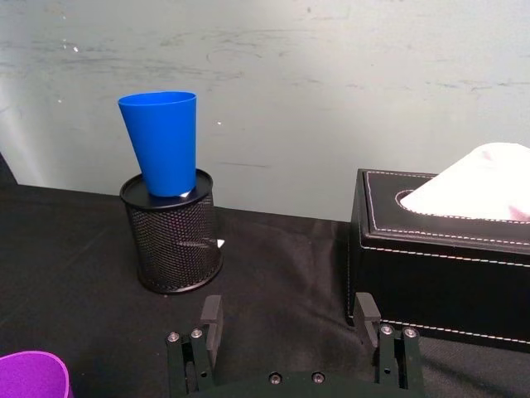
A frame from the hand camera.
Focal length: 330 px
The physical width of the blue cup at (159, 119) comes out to 0.05 meters.
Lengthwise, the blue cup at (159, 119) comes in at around 0.09 meters.
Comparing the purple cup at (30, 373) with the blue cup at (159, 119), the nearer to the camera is the purple cup.
